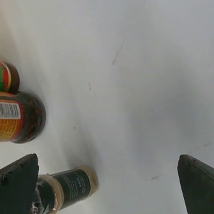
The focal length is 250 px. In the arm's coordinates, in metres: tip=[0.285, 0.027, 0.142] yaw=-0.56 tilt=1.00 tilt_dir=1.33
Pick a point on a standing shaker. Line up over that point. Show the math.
Standing shaker: pixel (65, 190)
Where the gripper would land: (160, 150)
Gap right in the image ≈ -0.076 m
Gap up in the image ≈ -0.037 m
Image right, in the arm's axes = (cos(yaw), sin(yaw)) = (cos(-0.56), sin(-0.56)) = (0.847, -0.531)
Image up, in the arm's axes = (-sin(yaw), cos(yaw)) = (0.531, 0.847)
Move = gap right · image right + gap up · image up = -0.076 · (0.847, -0.531) + (-0.037) · (0.531, 0.847) = (-0.084, 0.009) m
New position = tip + move = (0.285, 0.027) + (-0.084, 0.009) = (0.201, 0.036) m
Distance to move = √((-0.084)² + 0.009²) = 0.084 m
Lined up before moving (within 0.02 m)? 0.084 ≥ 0.02, so no
